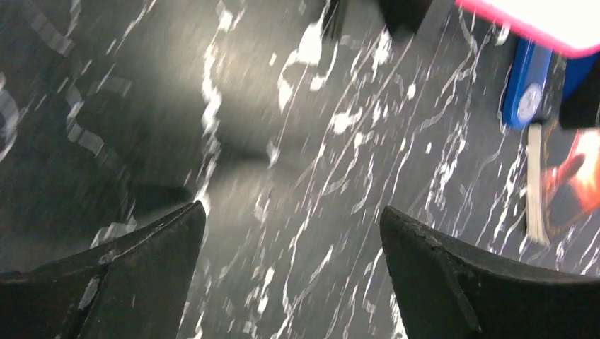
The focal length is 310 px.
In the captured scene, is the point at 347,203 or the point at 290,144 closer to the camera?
the point at 290,144

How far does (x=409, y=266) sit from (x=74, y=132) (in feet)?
0.477

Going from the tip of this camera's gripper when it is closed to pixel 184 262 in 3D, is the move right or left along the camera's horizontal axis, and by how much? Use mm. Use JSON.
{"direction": "left", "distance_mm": 42}

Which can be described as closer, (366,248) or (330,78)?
(330,78)

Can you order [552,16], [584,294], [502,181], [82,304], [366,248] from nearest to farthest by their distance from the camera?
[584,294] < [82,304] < [552,16] < [366,248] < [502,181]

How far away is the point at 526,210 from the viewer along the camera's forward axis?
323 millimetres

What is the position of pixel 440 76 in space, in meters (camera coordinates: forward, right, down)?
(0.207, 0.099, -0.065)

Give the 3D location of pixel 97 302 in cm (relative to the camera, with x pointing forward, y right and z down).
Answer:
(7.0, -4.6, 3.0)

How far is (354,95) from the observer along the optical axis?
7.18 inches

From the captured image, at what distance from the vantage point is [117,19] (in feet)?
0.401

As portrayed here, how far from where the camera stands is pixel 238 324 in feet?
0.670

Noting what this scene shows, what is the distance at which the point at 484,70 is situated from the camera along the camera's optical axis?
0.732ft

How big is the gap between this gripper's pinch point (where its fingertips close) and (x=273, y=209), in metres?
0.037

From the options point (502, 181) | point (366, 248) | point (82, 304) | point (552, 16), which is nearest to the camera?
point (82, 304)

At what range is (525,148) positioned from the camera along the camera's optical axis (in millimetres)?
282

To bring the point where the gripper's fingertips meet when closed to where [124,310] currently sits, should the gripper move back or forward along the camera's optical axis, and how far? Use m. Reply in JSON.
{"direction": "back", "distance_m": 0.068}

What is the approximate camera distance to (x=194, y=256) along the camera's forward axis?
137 mm

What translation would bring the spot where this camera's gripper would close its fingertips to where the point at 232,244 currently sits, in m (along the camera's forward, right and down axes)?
(0.031, -0.034, 0.025)

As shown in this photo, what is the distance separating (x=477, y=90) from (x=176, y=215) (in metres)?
0.227

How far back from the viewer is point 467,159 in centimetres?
24.9

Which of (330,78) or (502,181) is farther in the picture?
(502,181)

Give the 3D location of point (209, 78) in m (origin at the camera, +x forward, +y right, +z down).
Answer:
(0.145, -0.040, -0.044)

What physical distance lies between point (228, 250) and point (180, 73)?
0.101 meters

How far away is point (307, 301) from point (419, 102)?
0.534 feet

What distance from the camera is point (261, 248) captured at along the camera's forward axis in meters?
0.191

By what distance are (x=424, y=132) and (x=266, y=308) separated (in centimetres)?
16.7

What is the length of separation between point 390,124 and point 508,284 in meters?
0.154
